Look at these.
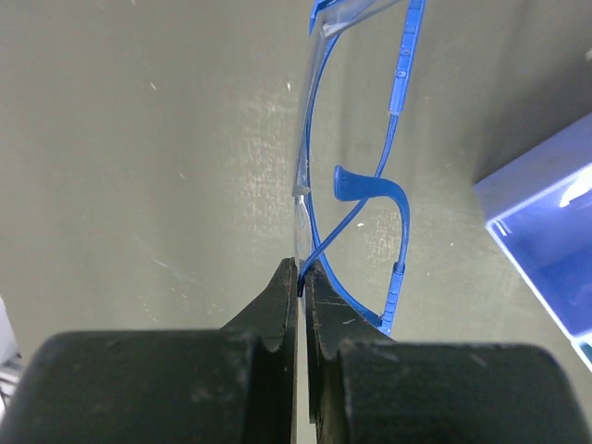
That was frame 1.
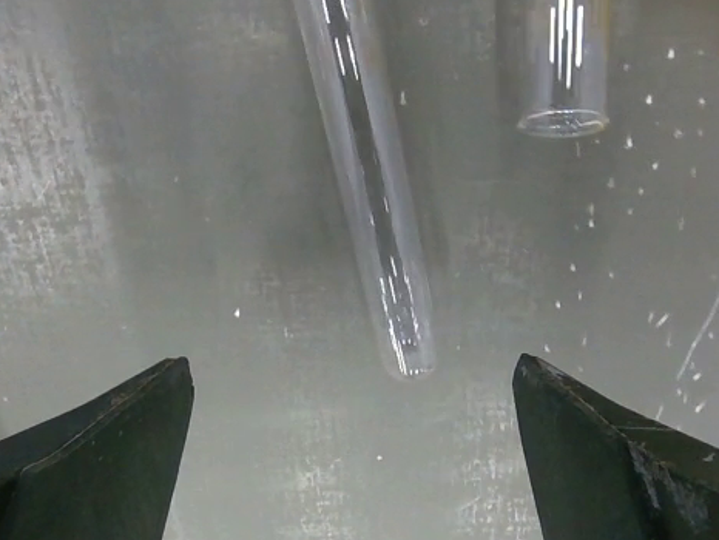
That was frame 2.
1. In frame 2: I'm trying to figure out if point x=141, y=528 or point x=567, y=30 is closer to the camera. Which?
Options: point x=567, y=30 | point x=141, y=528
point x=141, y=528
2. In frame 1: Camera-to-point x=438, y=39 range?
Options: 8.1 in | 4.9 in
8.1 in
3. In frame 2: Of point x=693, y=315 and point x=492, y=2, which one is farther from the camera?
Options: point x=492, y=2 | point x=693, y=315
point x=693, y=315
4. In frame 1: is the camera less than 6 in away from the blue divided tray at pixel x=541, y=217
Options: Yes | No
No
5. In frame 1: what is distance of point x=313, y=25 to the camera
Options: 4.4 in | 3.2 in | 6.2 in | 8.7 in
8.7 in
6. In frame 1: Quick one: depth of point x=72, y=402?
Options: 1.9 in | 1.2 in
1.2 in
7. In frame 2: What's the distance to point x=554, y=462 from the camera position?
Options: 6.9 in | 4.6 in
4.6 in
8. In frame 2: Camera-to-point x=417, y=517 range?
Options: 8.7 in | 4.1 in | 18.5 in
8.7 in
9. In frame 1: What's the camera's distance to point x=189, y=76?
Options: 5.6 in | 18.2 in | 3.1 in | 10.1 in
10.1 in
